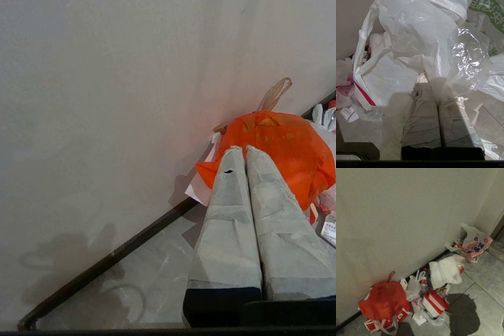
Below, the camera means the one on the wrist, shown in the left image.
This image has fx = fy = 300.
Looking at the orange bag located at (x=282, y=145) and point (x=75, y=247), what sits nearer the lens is the orange bag located at (x=282, y=145).
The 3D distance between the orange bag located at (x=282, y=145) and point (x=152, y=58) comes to 26cm.
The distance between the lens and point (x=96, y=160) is 46cm.
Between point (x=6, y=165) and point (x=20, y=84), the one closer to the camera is point (x=20, y=84).
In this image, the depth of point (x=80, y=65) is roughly 34cm.
